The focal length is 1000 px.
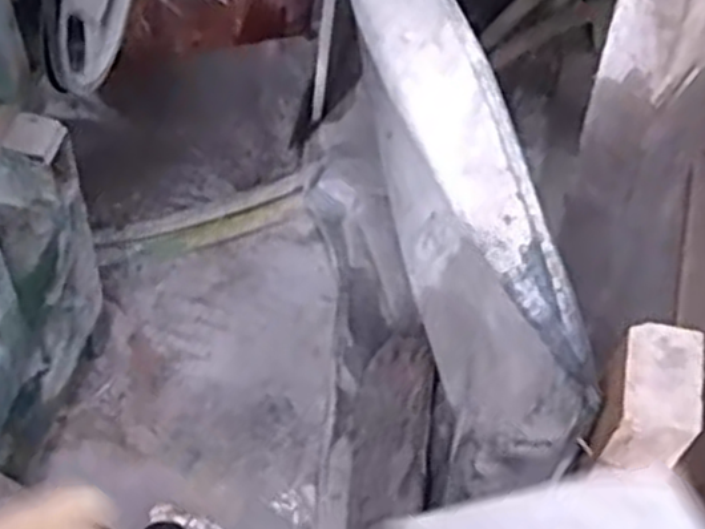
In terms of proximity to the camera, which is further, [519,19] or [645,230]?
[519,19]

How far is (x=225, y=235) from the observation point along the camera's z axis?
1495mm

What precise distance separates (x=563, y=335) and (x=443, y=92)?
0.830 ft

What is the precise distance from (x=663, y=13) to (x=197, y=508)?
0.836m

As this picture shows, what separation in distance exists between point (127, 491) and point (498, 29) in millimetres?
856

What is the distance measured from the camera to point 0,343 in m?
0.966

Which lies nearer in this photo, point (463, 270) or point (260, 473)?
point (463, 270)

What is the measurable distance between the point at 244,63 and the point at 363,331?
52.7 centimetres

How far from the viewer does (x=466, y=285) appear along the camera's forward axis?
3.280 ft

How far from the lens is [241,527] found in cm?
130.6

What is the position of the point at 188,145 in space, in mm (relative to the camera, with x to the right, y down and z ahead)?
(-262, -189, 1581)

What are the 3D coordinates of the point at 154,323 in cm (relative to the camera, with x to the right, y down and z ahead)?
(-28.4, 8.5, 141.3)

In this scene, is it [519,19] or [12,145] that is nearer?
[12,145]

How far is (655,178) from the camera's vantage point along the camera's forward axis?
3.285 feet

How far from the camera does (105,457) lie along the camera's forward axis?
1.311 m

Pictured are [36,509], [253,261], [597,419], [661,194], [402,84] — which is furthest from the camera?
[253,261]

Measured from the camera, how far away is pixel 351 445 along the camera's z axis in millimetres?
1366

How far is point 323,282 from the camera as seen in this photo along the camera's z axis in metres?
1.464

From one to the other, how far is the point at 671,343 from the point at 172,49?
3.661 feet

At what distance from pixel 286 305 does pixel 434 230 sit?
0.474 meters

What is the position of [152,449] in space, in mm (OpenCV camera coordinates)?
(-274, 254, 1333)

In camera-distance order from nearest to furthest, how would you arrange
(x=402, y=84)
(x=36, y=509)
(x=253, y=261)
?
(x=36, y=509) < (x=402, y=84) < (x=253, y=261)

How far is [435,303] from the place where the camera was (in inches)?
43.97
